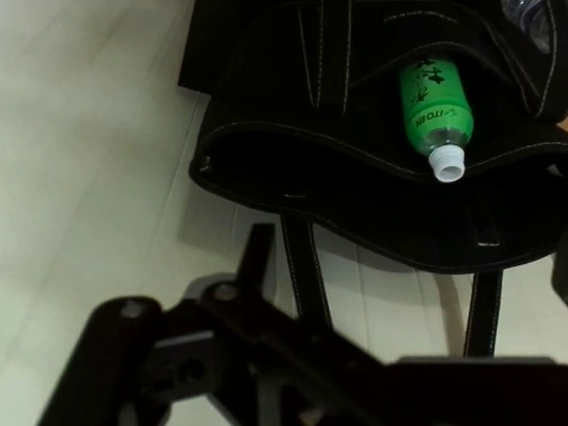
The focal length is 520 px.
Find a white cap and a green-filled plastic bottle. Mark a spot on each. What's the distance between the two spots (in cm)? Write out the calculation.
White cap: pixel (448, 157), depth ≈ 47.3 cm
Green-filled plastic bottle: pixel (435, 105), depth ≈ 49.2 cm
Difference across the image ≈ 5.1 cm
Depth difference = 49.2 - 47.3 = 1.9 cm
Distance = sqrt(difference across the image^2 + depth difference^2) = sqrt(5.1^2 + 1.9^2) = 5.4 cm
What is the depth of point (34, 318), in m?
0.474
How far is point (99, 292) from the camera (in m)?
0.517
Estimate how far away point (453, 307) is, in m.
0.674
